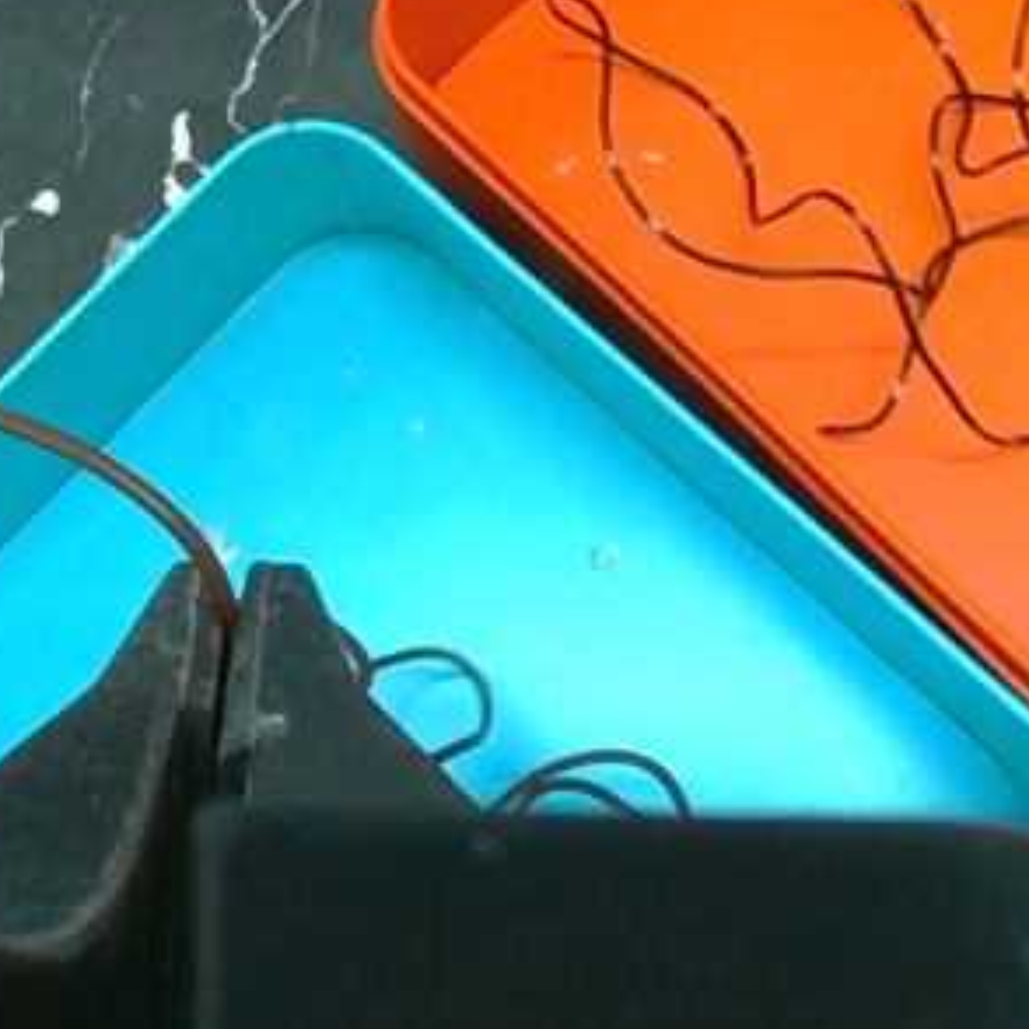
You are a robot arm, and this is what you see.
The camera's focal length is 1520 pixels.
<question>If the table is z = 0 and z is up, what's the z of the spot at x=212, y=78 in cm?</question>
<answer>~0.0 centimeters.</answer>
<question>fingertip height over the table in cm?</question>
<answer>~15.1 centimeters.</answer>
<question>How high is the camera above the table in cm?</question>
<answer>~29.6 centimeters.</answer>
